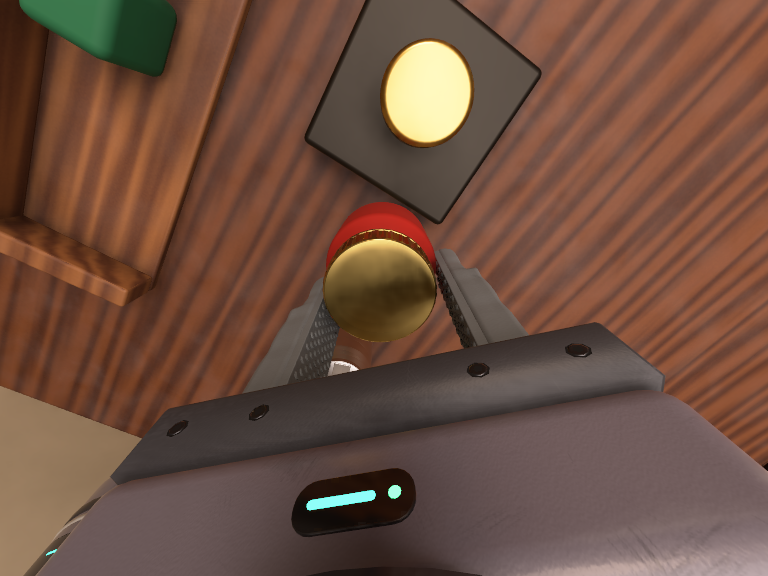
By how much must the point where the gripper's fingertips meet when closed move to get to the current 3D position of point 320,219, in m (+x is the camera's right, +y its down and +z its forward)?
(-0.061, -0.060, 0.105)

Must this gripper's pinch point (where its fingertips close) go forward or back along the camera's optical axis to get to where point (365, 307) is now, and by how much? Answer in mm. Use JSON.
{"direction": "back", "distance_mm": 45}

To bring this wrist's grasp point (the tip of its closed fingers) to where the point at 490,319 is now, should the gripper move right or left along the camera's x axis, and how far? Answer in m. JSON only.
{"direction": "right", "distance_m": 0.033}

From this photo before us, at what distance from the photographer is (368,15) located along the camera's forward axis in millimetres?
207

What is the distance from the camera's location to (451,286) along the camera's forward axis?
13.1cm

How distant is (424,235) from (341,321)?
0.200ft

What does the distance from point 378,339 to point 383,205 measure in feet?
0.26

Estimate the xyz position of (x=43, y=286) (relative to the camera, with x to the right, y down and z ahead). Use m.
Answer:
(-0.348, -0.002, 0.318)

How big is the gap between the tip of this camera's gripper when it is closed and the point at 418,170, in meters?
0.11

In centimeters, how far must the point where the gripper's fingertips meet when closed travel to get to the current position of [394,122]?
9.6

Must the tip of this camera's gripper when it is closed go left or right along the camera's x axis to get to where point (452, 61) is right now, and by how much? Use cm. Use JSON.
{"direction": "right", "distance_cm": 3.7}

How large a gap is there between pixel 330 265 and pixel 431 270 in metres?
0.04

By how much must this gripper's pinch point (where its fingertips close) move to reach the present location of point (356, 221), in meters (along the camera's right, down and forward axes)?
(-0.016, -0.030, -0.029)

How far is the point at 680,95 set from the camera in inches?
9.86

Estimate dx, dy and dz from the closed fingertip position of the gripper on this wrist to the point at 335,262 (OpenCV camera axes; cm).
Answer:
(-2.2, -0.7, -5.3)

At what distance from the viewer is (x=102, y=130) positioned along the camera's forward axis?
252 millimetres

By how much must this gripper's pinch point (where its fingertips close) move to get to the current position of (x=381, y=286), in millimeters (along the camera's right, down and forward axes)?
(-3, 3, -49)

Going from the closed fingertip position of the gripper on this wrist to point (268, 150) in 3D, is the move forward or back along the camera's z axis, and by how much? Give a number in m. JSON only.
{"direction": "forward", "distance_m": 0.081}

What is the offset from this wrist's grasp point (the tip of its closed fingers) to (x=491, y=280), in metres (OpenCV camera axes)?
(0.107, -0.004, 0.129)

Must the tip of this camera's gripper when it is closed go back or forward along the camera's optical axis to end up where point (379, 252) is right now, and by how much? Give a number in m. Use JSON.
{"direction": "back", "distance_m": 0.055}
